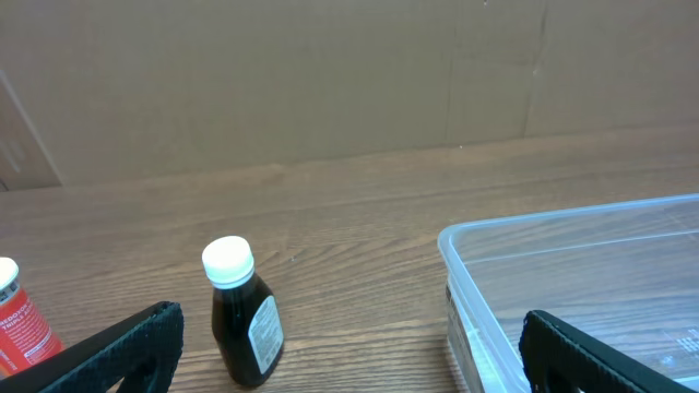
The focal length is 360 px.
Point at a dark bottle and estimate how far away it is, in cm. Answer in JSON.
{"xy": [246, 323], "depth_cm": 23.2}
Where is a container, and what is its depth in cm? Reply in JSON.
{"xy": [595, 263], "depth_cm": 27.0}
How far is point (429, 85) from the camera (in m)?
0.57
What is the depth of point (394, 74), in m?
0.56
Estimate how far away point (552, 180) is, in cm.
49.8
